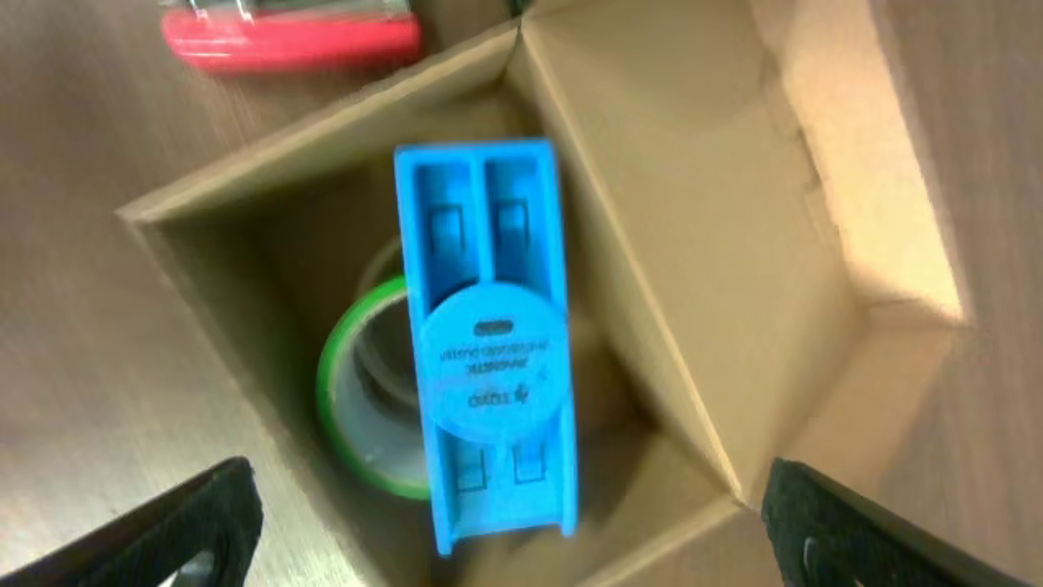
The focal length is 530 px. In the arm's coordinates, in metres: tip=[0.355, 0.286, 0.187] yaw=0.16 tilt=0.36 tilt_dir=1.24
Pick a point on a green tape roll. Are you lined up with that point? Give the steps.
Green tape roll: pixel (375, 434)
Where the gripper would land: (473, 368)
Gap right in the image ≈ -0.037 m
Gap up in the image ≈ -0.039 m
Image right, in the arm's axes = (cos(yaw), sin(yaw)) = (cos(0.16), sin(0.16)) = (0.987, 0.159)
Image up, in the arm's axes = (-sin(yaw), cos(yaw)) = (-0.159, 0.987)
Move = gap right · image right + gap up · image up = -0.037 · (0.987, 0.159) + (-0.039) · (-0.159, 0.987) = (-0.030, -0.044) m
Goal = tip + move = (0.355, 0.286) + (-0.030, -0.044) = (0.325, 0.242) m
Length of the move = √((-0.030)² + (-0.044)²) = 0.053 m
Lined up (within 0.02 m)? 0.053 ≥ 0.02, so no
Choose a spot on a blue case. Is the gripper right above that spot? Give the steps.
Blue case: pixel (479, 212)
Where the gripper would land: (473, 368)
Gap right in the image ≈ 0.002 m
Gap up in the image ≈ 0.051 m
Image right, in the arm's axes = (cos(yaw), sin(yaw)) = (cos(0.16), sin(0.16)) = (0.987, 0.159)
Image up, in the arm's axes = (-sin(yaw), cos(yaw)) = (-0.159, 0.987)
Move = gap right · image right + gap up · image up = 0.002 · (0.987, 0.159) + 0.051 · (-0.159, 0.987) = (-0.006, 0.051) m
Goal = tip + move = (0.355, 0.286) + (-0.006, 0.051) = (0.349, 0.337) m
Length of the move = √((-0.006)² + 0.051²) = 0.051 m
Lined up (within 0.02 m)? 0.051 ≥ 0.02, so no
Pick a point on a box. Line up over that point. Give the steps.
Box: pixel (770, 317)
Where the gripper would land: (473, 368)
Gap right in the image ≈ 0.125 m
Gap up in the image ≈ 0.011 m
Image right, in the arm's axes = (cos(yaw), sin(yaw)) = (cos(0.16), sin(0.16)) = (0.987, 0.159)
Image up, in the arm's axes = (-sin(yaw), cos(yaw)) = (-0.159, 0.987)
Move = gap right · image right + gap up · image up = 0.125 · (0.987, 0.159) + 0.011 · (-0.159, 0.987) = (0.122, 0.031) m
Goal = tip + move = (0.355, 0.286) + (0.122, 0.031) = (0.477, 0.317) m
Length of the move = √(0.122² + 0.031²) = 0.126 m
Lined up already (within 0.02 m)? 0.126 ≥ 0.02, so no
